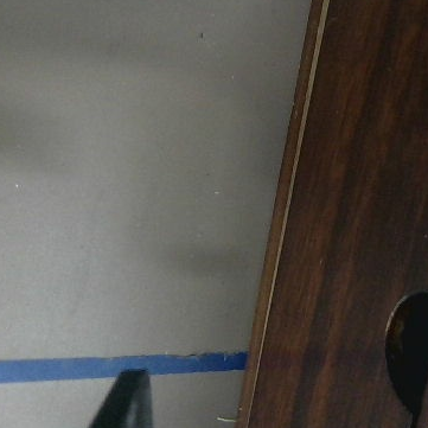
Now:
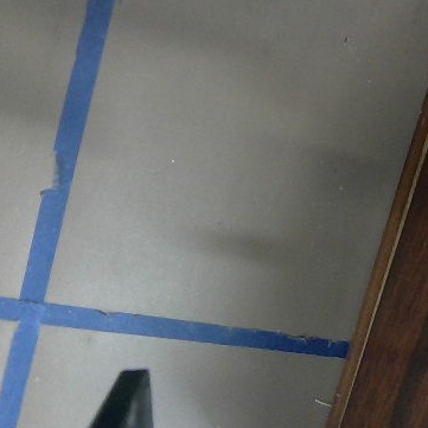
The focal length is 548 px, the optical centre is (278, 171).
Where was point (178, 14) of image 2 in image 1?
[1, 20]
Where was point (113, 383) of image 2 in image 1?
out of view
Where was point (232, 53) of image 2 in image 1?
[73, 59]
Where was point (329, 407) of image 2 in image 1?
[233, 423]
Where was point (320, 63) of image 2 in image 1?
[177, 62]
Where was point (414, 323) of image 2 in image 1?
[303, 325]
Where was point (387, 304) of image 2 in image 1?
[277, 308]
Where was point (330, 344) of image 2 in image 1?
[225, 357]
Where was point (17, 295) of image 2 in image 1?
out of view
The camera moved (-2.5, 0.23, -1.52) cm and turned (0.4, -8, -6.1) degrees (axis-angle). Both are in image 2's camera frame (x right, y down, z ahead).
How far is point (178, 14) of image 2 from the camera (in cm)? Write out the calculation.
Same point in image 1: (1, 20)
Lens distortion: small
Without the rotation = (1, 20) rotated by (-0.4, 8, 6.1) degrees = (108, 9)
Shift in x = 108 - 178 = -70 px
Pixels from centre = 108 - 278 = -170 px
Depth = (focal length * move right - pixels from centre * move ahead) / shift = (548 * (-2.5) - (-170) * (-1.52)) / (-70) = (-1370 - 258.4) / (-70) = -1628.4 / (-70) = 23.3 cm
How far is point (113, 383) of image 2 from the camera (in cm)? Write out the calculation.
Same point in image 1: out of view, so can't triangulate
Estimated depth ≈ 25.5 cm
